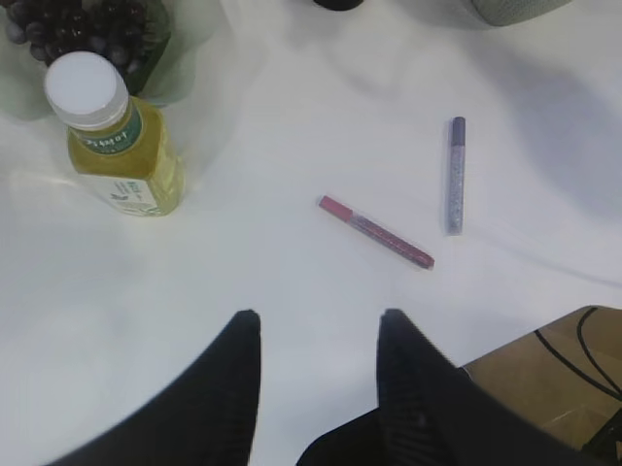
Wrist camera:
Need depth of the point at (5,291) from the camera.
0.423 metres
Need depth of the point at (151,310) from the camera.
0.438 metres
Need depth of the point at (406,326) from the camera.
0.106 metres
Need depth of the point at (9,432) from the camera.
0.400 metres
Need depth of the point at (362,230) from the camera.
0.481 metres
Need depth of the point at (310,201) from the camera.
0.483 metres
